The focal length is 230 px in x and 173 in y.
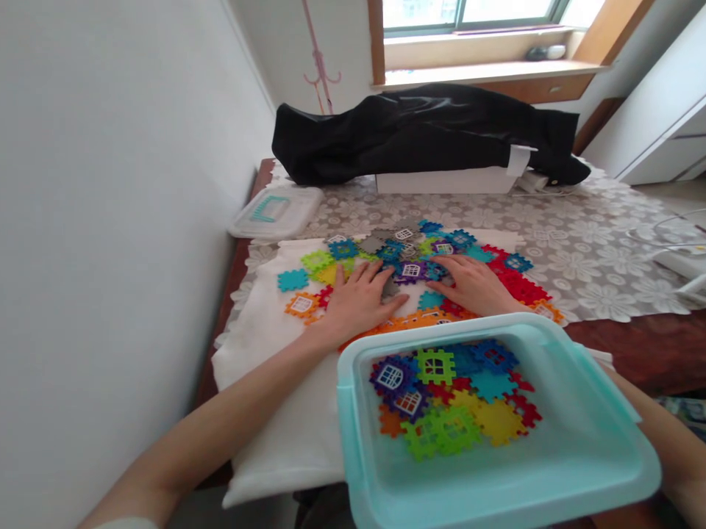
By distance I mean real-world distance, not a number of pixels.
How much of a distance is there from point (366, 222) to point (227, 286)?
0.34 m

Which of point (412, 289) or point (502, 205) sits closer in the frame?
point (412, 289)

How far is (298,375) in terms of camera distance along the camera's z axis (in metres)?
0.30

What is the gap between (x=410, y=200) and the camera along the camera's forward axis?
0.59 m

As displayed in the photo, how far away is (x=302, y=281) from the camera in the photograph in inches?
17.23

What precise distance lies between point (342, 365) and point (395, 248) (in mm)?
291

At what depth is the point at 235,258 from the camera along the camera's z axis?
21.10 inches

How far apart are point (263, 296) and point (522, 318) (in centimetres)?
39.5

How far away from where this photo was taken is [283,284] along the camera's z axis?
438 millimetres

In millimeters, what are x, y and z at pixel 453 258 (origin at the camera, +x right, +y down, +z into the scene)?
(170, -13, 373)

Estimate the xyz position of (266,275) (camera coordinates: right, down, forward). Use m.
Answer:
(-0.159, 0.026, 0.462)

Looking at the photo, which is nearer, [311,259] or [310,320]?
[310,320]

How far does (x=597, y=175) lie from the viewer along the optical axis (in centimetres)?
58.2

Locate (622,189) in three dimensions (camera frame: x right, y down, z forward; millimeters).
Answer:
(721, -269, 529)

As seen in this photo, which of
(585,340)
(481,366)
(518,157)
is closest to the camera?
(481,366)

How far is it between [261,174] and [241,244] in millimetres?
383

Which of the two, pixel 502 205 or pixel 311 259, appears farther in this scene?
pixel 502 205

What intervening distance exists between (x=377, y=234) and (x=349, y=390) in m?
0.36

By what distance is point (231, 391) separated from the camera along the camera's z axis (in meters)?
0.29

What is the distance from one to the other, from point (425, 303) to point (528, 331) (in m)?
0.16

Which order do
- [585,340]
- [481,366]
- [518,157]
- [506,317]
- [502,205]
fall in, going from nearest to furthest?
[506,317] → [481,366] → [585,340] → [518,157] → [502,205]

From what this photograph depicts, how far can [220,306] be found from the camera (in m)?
0.46

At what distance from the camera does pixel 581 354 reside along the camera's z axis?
8.02 inches
